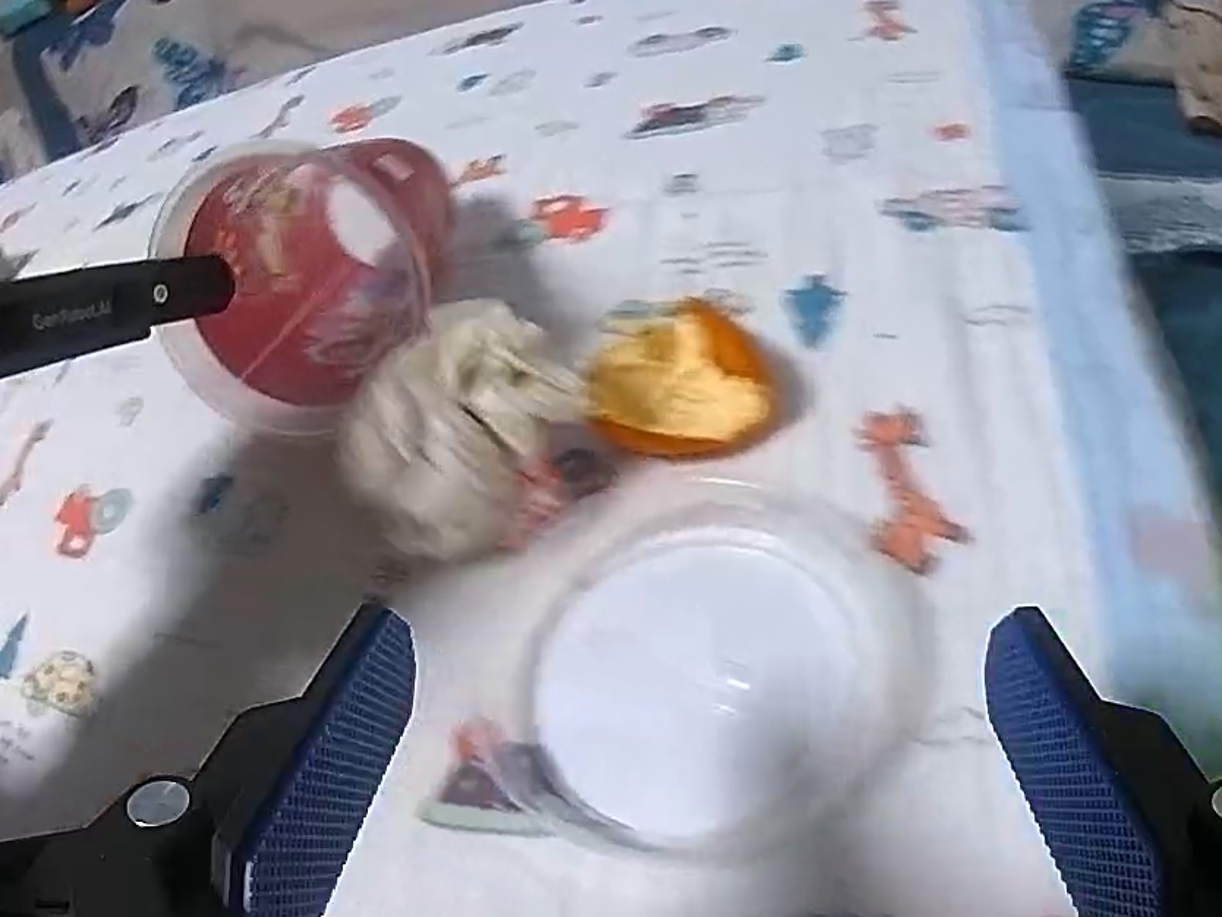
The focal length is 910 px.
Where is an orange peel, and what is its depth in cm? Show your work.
Location: (683, 383)
Edge pixels: (673, 302), (691, 461)
Apparent size = √((691 − 673)² + (461 − 302)²) = 160 px
True size ≈ 4.6 cm
Depth = focal length × true size ÷ apparent size = 910 × 4.6 ÷ 160 = 26.2 cm
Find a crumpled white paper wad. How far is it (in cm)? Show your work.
Location: (450, 431)
Edge pixels: (388, 535), (525, 321)
Apparent size = √((525 − 388)² + (535 − 321)²) = 254 px
True size ≈ 6.8 cm
Depth = focal length × true size ÷ apparent size = 910 × 6.8 ÷ 254 = 24.4 cm
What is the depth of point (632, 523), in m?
0.234
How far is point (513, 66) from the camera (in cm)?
47.4
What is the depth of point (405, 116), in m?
0.461
